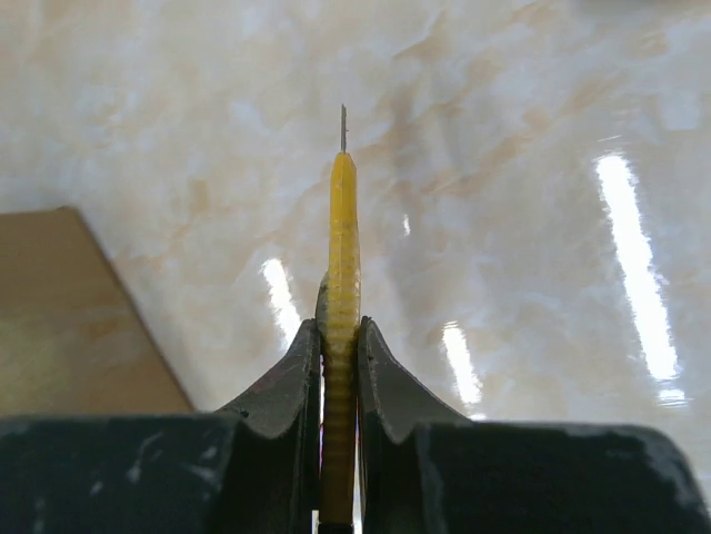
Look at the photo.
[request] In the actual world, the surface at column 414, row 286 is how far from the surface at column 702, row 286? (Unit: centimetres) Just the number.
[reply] 11.5
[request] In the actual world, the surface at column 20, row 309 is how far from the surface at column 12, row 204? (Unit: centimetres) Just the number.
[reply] 11.5
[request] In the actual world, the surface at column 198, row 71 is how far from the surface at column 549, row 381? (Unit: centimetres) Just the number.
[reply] 22.9
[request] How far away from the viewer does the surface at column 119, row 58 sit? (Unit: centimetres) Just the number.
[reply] 23.6
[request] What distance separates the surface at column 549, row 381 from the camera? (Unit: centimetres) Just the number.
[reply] 19.5
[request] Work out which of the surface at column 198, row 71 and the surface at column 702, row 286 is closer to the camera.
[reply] surface at column 702, row 286
